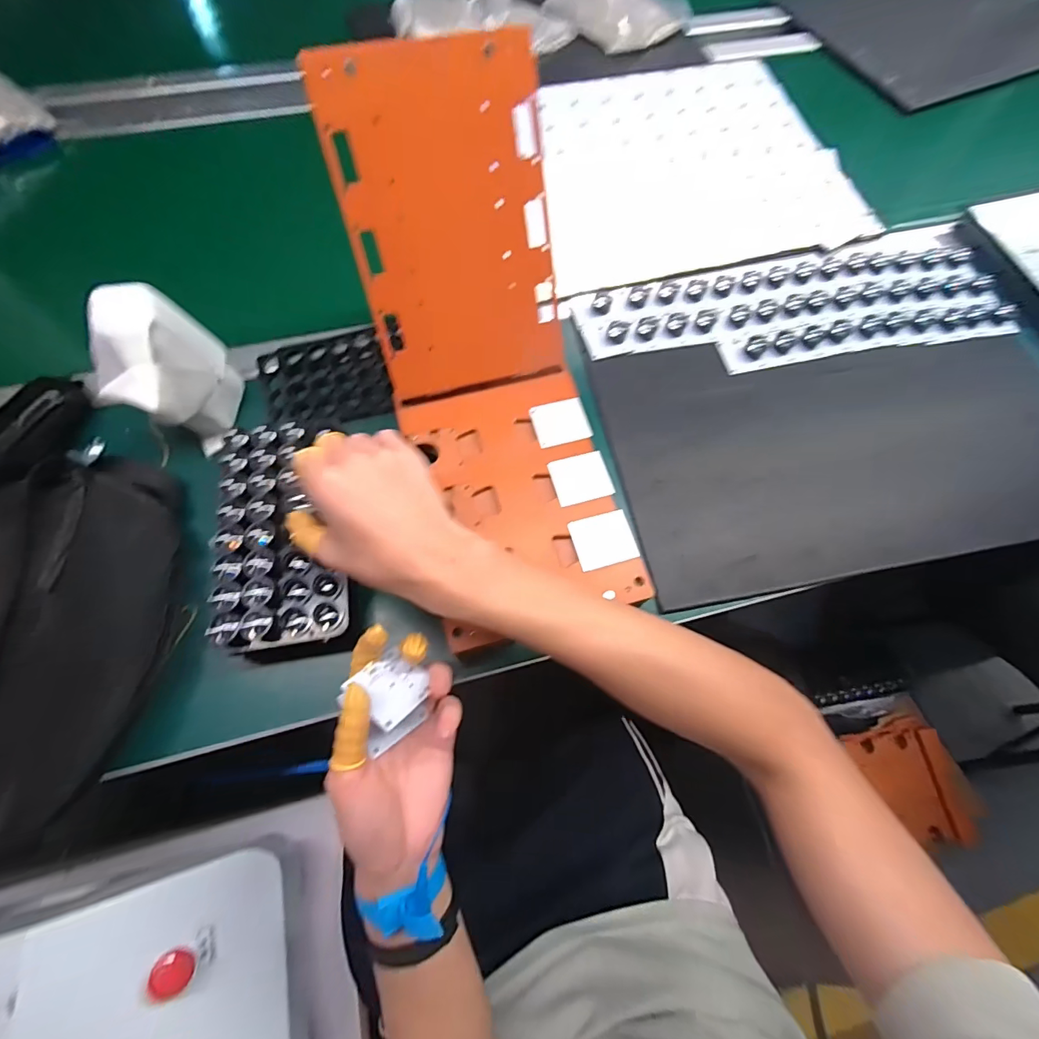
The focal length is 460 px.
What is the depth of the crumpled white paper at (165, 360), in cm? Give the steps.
Edge pixels: (95, 383), (244, 383)
Real size ≈ 13.1 cm
Apparent size = 244 − 95 = 149 px
Distance = focal length × real size / apparent size = 460 × 13.1 / 149 = 40.4 cm
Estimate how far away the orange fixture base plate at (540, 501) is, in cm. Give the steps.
Edge pixels: (538, 377), (627, 604)
Real size ≈ 21.9 cm
Apparent size = √((627 − 538)² + (604 − 377)²) = 244 px
Distance = focal length × real size / apparent size = 460 × 21.9 / 244 = 41.3 cm
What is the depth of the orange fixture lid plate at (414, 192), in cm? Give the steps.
Edge pixels: (414, 39), (491, 385)
Real size ≈ 28.8 cm
Apparent size = √((491 − 414)² + (385 − 39)²) = 354 px
Distance = focal length × real size / apparent size = 460 × 28.8 / 354 = 37.4 cm
